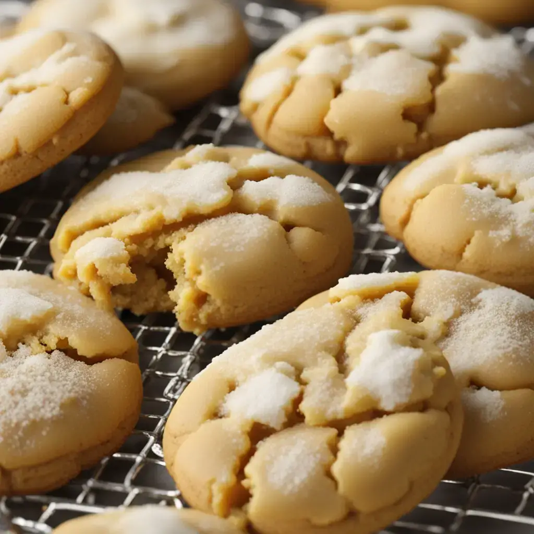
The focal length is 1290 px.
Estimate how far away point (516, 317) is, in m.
0.269
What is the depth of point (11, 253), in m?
0.325
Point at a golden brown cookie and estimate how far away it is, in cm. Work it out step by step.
Location: (204, 237)
Edge pixels: (52, 241), (352, 232)
Span in the image = √((352 − 52)² + (241 − 232)²) = 300 px
Actual span ≈ 6.8 cm
Distance from the camera = focal length × actual span ÷ span in the image = 1290 × 6.8 ÷ 300 = 29.2 cm
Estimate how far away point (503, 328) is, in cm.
26.6
